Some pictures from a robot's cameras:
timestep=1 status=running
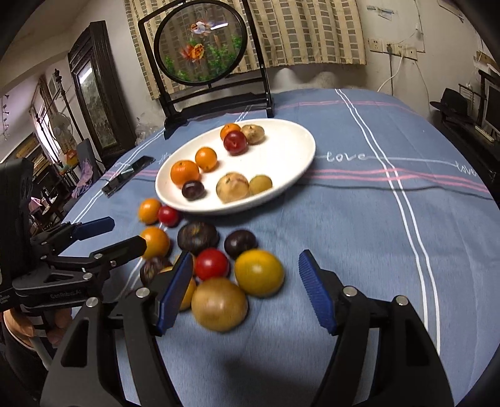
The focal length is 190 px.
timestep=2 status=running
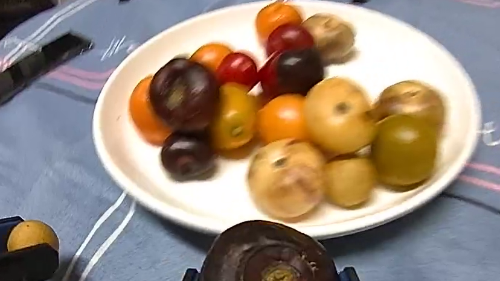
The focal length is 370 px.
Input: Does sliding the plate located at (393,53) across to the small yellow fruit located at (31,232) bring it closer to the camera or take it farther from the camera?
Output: closer
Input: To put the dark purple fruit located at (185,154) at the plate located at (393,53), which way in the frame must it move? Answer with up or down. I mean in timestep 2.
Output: up
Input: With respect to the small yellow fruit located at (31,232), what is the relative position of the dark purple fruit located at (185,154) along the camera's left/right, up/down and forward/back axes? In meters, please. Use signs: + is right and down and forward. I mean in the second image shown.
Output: (0.065, -0.039, 0.052)
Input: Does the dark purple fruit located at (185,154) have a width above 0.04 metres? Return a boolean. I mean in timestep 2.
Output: False
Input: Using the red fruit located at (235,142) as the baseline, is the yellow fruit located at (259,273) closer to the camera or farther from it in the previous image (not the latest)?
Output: closer
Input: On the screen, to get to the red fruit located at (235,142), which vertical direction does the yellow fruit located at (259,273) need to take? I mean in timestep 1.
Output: up
